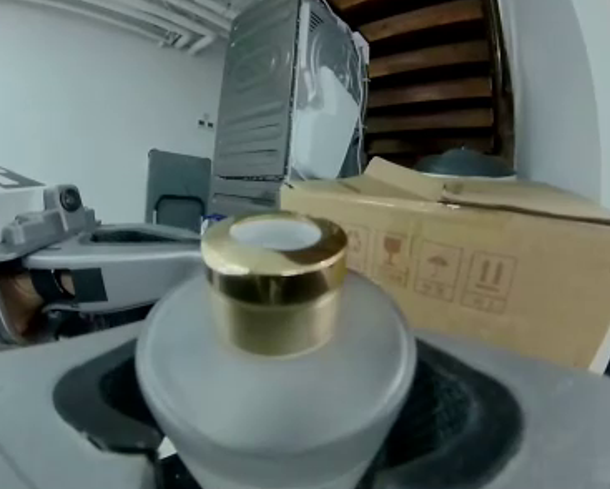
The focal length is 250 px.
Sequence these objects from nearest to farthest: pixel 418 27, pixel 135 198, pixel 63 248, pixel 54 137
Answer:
pixel 63 248, pixel 418 27, pixel 54 137, pixel 135 198

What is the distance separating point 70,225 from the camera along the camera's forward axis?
0.125m

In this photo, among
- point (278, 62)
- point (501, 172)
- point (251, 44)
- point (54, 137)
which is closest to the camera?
point (278, 62)

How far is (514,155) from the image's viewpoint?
1.765 meters

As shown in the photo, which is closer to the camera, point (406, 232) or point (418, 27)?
point (406, 232)

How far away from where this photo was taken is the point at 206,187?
7.934ft

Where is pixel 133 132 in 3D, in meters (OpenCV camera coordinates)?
(-1.595, -0.986, 1.854)

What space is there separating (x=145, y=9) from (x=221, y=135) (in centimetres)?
176.5

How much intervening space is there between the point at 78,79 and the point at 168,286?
260.5 cm

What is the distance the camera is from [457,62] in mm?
1300

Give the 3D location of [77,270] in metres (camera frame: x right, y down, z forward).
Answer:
(-0.108, 0.018, 0.096)

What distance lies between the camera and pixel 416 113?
198.9 cm

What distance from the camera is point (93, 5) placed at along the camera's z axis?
1080mm

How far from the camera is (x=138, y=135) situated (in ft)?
6.220

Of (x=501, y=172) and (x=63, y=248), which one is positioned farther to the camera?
(x=501, y=172)

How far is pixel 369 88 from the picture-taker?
196.0cm

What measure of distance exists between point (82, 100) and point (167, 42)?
3.388 ft

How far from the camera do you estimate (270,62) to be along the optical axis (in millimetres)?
817

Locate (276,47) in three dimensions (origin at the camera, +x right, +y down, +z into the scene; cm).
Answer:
(-10.1, -76.6, 78.6)

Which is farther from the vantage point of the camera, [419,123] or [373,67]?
[419,123]

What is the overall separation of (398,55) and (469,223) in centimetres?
195.2

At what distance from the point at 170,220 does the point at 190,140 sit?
88.1 cm

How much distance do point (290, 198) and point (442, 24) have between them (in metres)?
1.685
